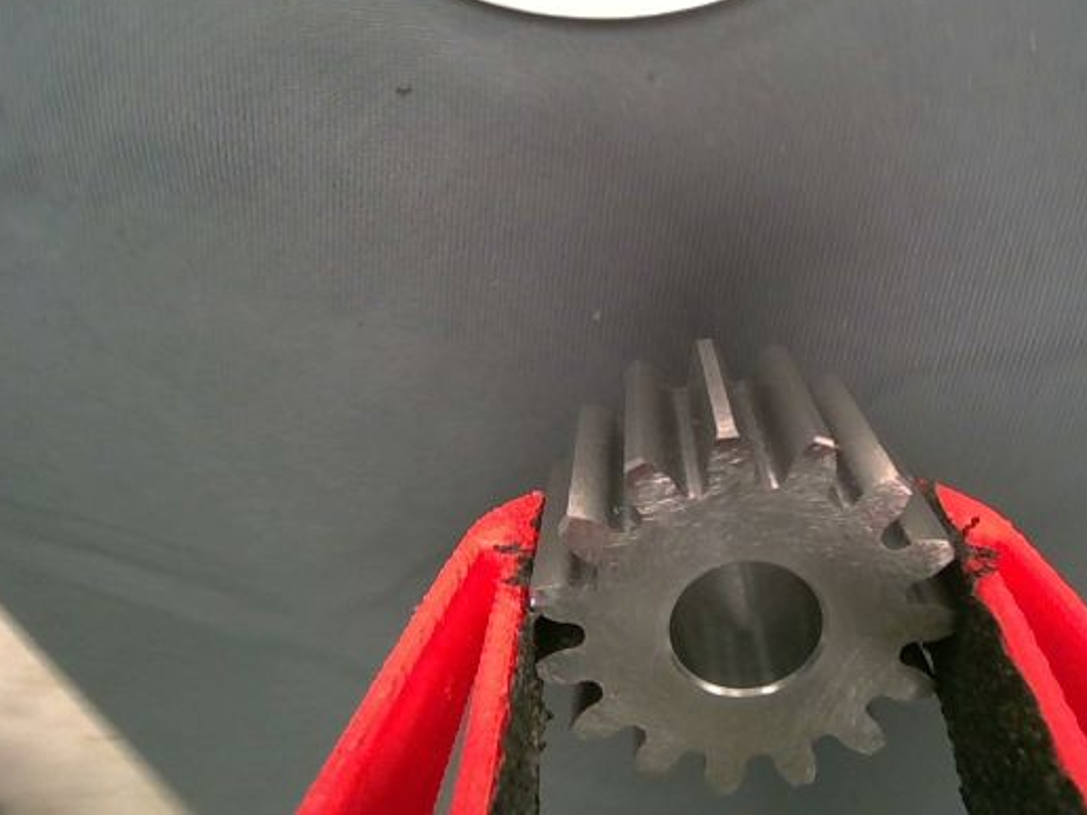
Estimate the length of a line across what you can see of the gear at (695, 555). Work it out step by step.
Real size: about 4.2 cm
Edges: (544, 513), (950, 626)
Apparent size = sqrt((950 - 544)^2 + (626 - 513)^2) = 421 px
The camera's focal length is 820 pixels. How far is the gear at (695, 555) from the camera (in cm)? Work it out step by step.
Depth = focal length * real size / apparent size = 820 * 4.2 / 421 = 8.2 cm
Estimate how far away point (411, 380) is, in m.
0.165
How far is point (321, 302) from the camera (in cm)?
16.1
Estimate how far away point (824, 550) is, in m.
0.076
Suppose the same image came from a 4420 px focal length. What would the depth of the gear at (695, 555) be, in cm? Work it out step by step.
Depth = focal length * real size / apparent size = 4420 * 4.2 / 421 = 44.1 cm
